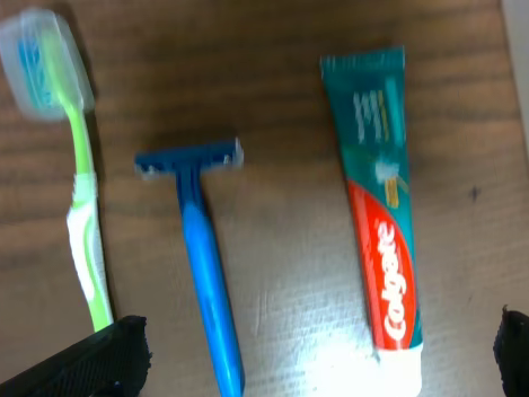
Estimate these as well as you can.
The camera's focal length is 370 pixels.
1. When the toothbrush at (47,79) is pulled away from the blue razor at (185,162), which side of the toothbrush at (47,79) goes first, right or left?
left
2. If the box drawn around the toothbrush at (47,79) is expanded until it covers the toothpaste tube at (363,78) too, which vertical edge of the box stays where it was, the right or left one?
left
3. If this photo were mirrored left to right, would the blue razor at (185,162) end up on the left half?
no
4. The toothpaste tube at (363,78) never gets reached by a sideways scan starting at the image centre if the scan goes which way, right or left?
left
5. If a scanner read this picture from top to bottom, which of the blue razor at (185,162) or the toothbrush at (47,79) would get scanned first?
the toothbrush
